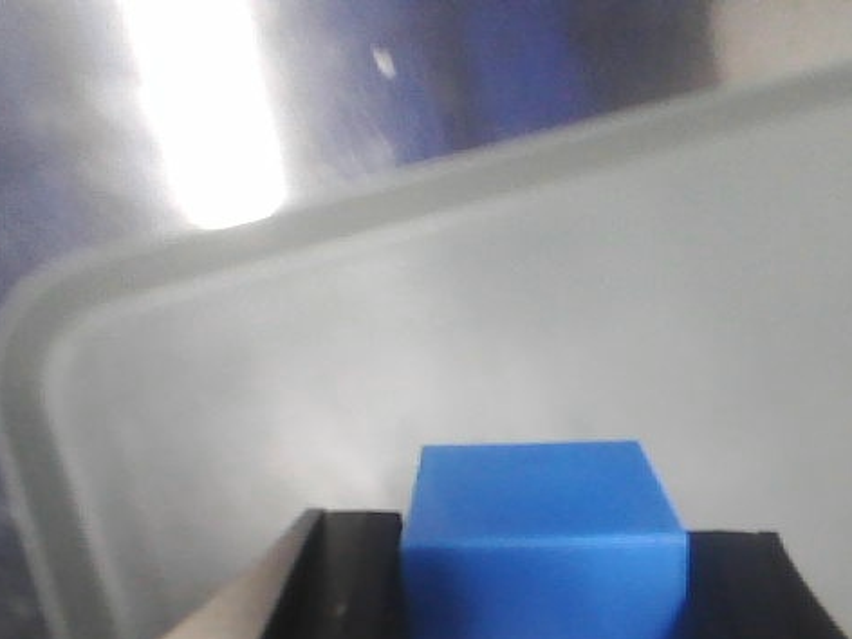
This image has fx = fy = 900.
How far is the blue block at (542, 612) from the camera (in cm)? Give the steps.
Real span ≈ 3.3 cm
Edge pixels: (410, 616), (678, 609)
Span in the image = √((678 − 410)² + (616 − 609)²) = 268 px
Distance = focal length × real span / span in the image = 900 × 3.3 / 268 = 11.1 cm
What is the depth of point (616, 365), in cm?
27.1
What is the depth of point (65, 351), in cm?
23.9
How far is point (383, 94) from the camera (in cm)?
27.4
